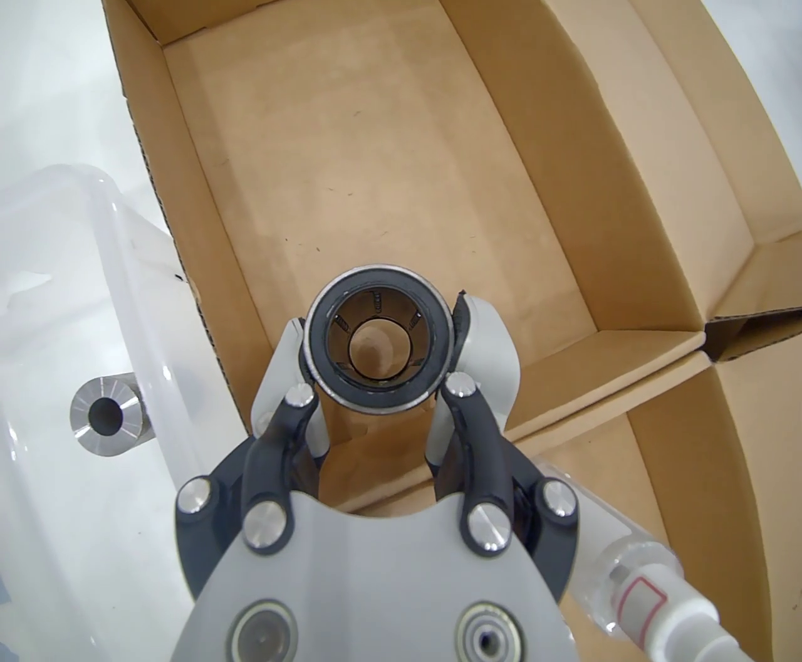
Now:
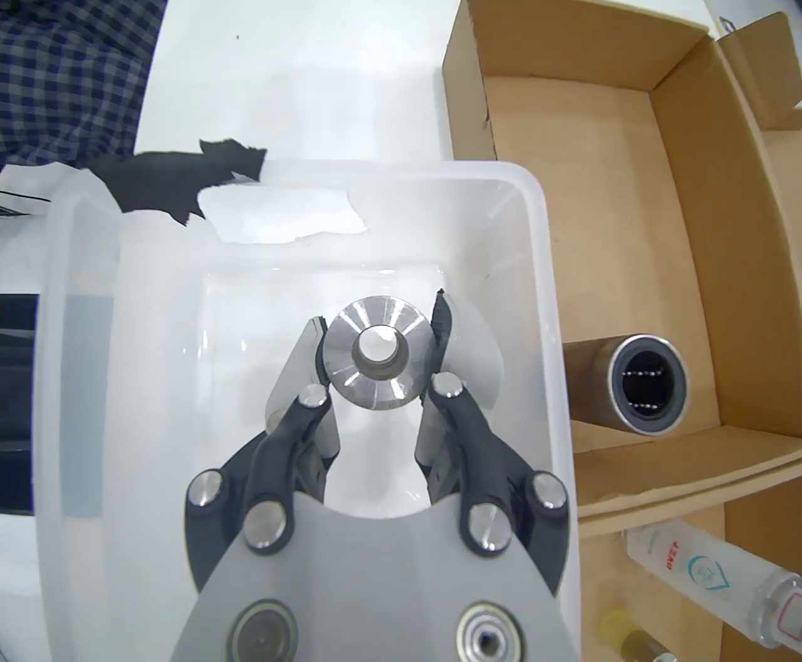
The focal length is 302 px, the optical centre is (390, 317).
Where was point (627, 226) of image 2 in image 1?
[416, 139]
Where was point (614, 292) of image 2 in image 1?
[416, 224]
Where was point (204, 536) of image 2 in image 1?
on the gripper
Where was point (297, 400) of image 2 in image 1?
on the gripper
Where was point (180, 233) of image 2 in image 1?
out of view
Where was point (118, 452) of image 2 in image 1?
out of view
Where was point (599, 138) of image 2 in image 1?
[359, 45]
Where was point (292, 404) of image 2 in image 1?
on the gripper
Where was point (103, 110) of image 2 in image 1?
out of view
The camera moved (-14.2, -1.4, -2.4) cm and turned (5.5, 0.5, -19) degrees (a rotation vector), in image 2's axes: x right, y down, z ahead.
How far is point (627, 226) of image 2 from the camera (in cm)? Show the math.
Match in image 1: (416, 139)
Lens distortion: too large to triangulate
Depth by eye ≈ 23.1 cm
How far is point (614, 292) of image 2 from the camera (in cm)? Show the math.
Match in image 1: (416, 224)
Lens distortion: too large to triangulate
Depth by eye ≈ 22.2 cm
